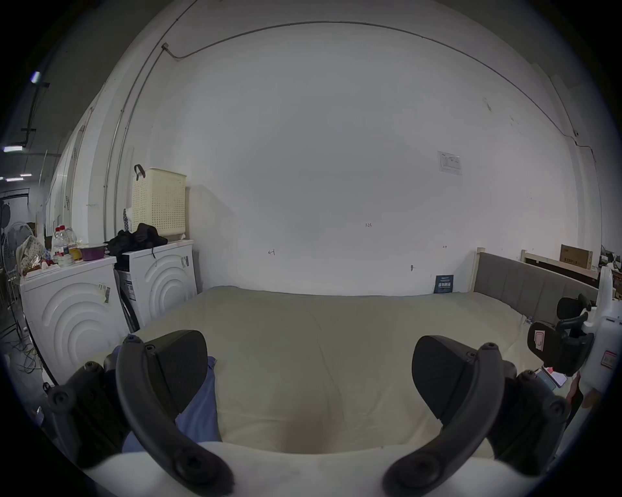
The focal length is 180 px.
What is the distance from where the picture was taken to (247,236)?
1.237m

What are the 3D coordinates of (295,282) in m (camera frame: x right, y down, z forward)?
(-0.107, 0.227, 1.245)

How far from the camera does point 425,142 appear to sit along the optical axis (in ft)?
3.369

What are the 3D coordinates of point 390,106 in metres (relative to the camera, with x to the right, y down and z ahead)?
(0.581, -1.055, 1.007)

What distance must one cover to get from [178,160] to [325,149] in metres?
1.248

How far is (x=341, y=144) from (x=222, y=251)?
3.744 ft

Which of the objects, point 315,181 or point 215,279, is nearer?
point 315,181

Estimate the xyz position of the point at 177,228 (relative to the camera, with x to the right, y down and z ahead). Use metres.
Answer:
(-0.963, -0.151, 1.086)

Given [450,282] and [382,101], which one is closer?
[382,101]

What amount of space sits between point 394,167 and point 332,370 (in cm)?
121.1

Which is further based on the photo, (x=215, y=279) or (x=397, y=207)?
(x=215, y=279)

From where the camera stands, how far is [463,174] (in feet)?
3.370

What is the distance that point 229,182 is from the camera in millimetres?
1193

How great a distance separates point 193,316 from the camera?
0.757 metres

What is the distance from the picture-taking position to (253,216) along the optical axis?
1213 millimetres

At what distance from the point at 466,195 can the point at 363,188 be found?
865 millimetres

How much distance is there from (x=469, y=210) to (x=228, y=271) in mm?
1918

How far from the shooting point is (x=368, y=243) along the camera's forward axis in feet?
3.840

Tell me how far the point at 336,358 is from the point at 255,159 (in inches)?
50.01

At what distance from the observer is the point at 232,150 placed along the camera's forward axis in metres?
1.156

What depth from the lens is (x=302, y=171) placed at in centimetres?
114.1
